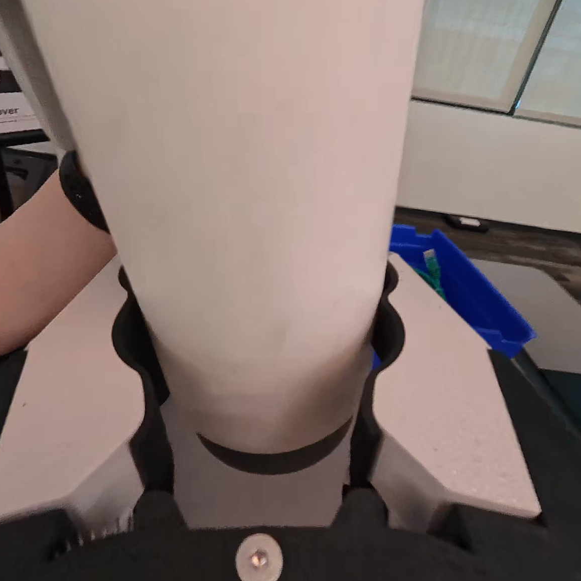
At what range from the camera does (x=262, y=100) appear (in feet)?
0.19

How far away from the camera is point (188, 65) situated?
0.06 metres

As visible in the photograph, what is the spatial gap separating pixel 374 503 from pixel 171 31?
2.86 inches

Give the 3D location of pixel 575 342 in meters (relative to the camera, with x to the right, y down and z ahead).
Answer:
(0.370, 0.066, 0.562)

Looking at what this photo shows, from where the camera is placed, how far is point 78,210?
25.7 cm

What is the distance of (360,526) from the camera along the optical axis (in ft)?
0.19

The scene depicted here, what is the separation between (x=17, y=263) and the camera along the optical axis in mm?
285

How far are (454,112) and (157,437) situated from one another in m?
3.08

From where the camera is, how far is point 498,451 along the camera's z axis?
0.231ft

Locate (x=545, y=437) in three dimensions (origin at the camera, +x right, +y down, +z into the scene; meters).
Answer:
(0.043, 0.025, 0.073)

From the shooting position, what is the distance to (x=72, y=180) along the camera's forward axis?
235 millimetres

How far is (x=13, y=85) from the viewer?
26.27 inches

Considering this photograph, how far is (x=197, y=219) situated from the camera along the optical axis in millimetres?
72

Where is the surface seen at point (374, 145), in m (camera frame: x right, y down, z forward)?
(0.015, -0.026, 0.074)
